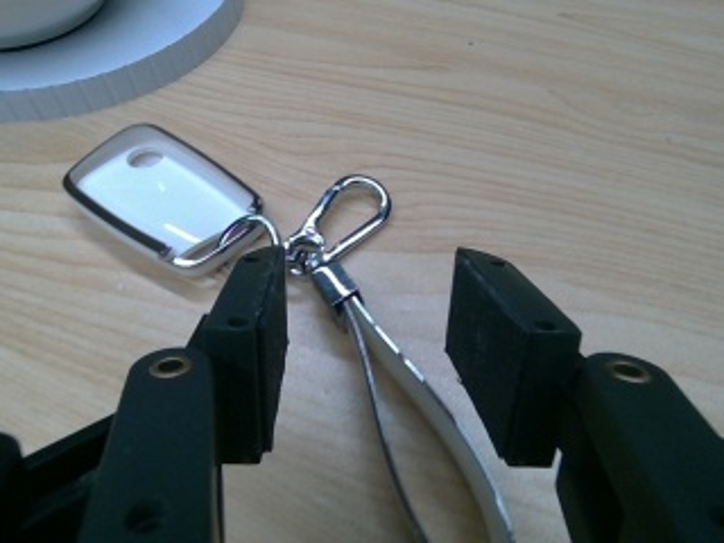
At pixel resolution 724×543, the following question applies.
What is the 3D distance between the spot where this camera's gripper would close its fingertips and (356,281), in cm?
4.5

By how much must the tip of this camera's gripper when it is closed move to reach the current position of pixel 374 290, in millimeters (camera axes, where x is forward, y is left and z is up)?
(43, -2, 0)

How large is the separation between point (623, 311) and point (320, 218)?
99 mm

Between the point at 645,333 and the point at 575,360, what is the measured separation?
0.093 metres

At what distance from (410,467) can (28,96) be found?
0.658 ft

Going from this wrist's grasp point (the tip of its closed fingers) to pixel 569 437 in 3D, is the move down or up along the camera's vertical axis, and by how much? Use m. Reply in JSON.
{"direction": "down", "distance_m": 0.018}

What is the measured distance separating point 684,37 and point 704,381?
0.175 metres

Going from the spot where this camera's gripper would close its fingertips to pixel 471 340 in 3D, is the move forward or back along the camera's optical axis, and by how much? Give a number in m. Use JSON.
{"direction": "back", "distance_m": 0.019}

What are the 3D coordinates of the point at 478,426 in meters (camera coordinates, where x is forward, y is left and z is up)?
(0.133, -0.031, -0.041)

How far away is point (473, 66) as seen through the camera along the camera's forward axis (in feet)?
0.725

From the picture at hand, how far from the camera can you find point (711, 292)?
0.525ft

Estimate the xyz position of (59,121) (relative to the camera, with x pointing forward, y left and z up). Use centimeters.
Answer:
(19.7, 12.7, 6.3)

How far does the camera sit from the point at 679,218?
0.176 meters

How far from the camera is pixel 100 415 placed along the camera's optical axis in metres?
0.132

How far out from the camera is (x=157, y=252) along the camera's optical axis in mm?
147

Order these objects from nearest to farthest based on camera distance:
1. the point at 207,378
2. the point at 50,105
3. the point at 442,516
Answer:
the point at 207,378
the point at 442,516
the point at 50,105

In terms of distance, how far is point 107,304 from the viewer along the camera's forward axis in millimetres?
151

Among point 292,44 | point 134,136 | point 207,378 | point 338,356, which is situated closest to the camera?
point 207,378

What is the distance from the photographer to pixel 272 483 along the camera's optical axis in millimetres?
124

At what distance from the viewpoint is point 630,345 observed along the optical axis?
14.9 cm

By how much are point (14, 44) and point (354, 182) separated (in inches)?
6.25

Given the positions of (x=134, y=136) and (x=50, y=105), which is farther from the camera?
(x=50, y=105)

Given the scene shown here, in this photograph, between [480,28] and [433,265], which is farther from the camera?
[480,28]

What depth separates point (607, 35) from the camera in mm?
236

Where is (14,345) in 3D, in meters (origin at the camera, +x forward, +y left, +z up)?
(0.142, 0.106, -0.022)

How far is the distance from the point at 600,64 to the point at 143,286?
21.2 cm

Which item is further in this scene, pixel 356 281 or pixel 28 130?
pixel 28 130
